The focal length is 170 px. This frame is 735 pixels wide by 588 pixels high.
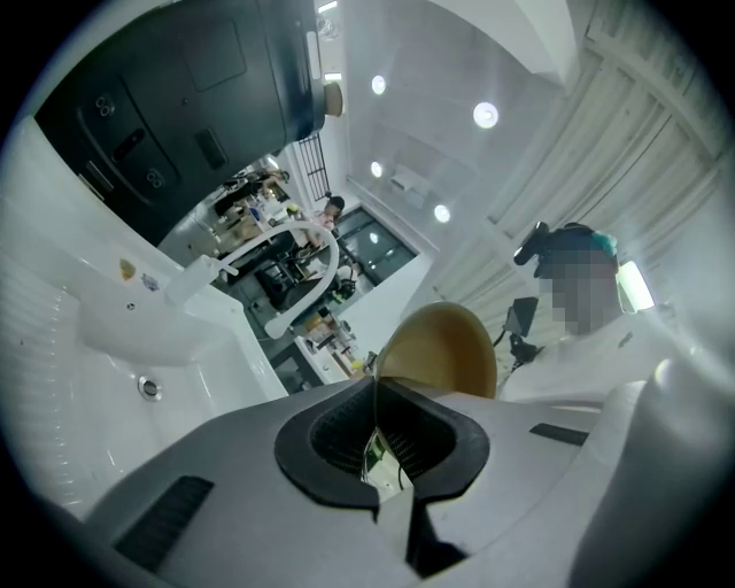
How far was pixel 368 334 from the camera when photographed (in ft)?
15.458

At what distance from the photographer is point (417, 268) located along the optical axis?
5.161m

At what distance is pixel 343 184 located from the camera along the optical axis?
596.0 cm

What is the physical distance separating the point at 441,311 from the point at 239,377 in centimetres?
52.1

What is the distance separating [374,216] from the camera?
6.024 meters

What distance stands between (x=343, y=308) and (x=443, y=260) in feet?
10.772

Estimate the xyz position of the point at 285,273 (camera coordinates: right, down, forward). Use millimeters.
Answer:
(-818, -198, 1562)

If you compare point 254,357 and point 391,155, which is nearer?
point 254,357

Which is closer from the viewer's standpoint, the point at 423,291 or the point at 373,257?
the point at 423,291

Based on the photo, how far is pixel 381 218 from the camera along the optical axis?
5.722 metres

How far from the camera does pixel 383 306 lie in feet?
16.078

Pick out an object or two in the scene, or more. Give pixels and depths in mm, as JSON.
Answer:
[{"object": "bowl", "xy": [442, 351], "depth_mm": 141}]

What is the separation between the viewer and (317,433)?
5.5 cm

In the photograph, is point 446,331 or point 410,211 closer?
point 446,331

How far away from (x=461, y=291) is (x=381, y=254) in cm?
345.9

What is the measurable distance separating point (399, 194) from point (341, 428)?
5717 millimetres

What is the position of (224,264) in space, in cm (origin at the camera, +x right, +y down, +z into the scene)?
(-31.2, -6.4, 30.6)

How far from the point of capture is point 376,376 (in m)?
0.105
